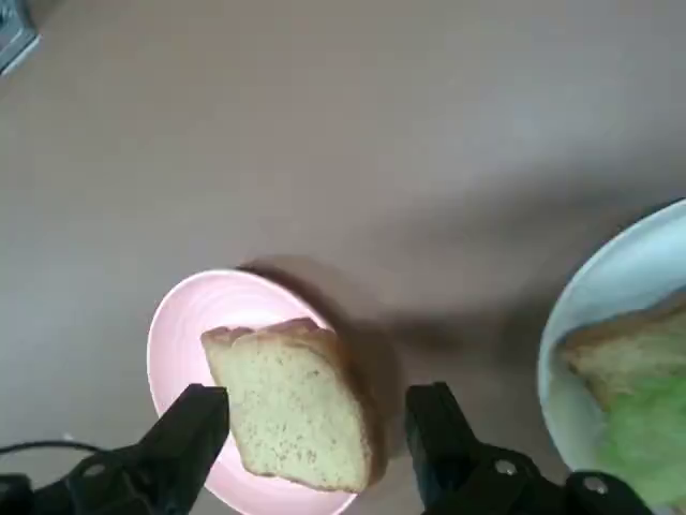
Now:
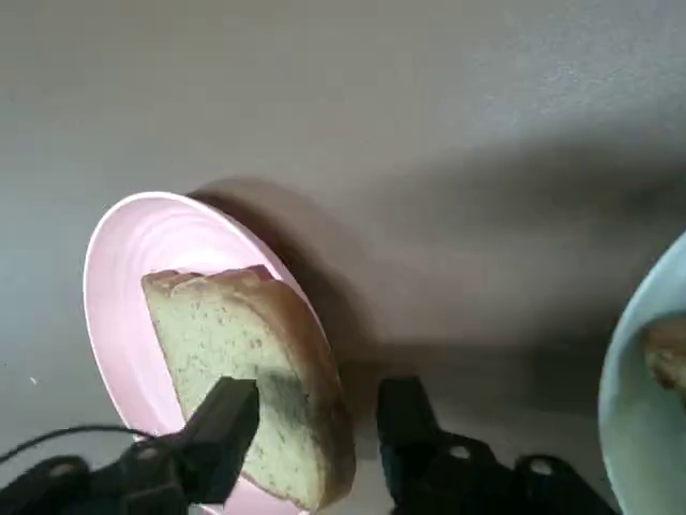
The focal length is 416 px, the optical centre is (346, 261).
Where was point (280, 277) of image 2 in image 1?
[324, 326]
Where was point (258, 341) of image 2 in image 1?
[316, 372]
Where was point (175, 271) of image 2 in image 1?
[226, 328]
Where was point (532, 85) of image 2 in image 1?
[478, 195]
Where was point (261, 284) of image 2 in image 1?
[309, 333]
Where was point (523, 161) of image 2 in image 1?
[478, 239]
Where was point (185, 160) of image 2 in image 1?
[233, 243]
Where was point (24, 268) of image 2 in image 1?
[68, 337]
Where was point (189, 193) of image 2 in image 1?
[237, 266]
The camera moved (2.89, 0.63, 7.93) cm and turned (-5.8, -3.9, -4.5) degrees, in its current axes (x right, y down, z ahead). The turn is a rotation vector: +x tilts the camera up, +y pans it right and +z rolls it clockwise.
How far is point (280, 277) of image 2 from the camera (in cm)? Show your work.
Same point in image 1: (324, 326)
Lens distortion: small
Corrected for the turn = (324, 326) rotated by (5.8, 3.9, 4.5) degrees = (349, 283)
Parallax in x = 349 − 280 = 69 px
Pixels from centre = 349 − 346 = 3 px
Depth = (focal length × move right − pixels from centre × move ahead) ÷ parallax = (416 × 2.89 − 3 × 7.93) ÷ 69 = (1202.24 − 23.79) ÷ 69 = 1178.45 ÷ 69 = 17.1 cm
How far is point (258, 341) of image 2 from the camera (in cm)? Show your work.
Same point in image 1: (316, 372)
Lens distortion: small
Corrected for the turn = (316, 372) rotated by (5.8, 3.9, 4.5) degrees = (338, 326)
Parallax in x = 338 − 258 = 80 px
Pixels from centre = 338 − 346 = -8 px
Depth = (focal length × move right − pixels from centre × move ahead) ÷ parallax = (416 × 2.89 − (-8) × 7.93) ÷ 80 = (1202.24 − (-63.44)) ÷ 80 = 1265.68 ÷ 80 = 15.8 cm
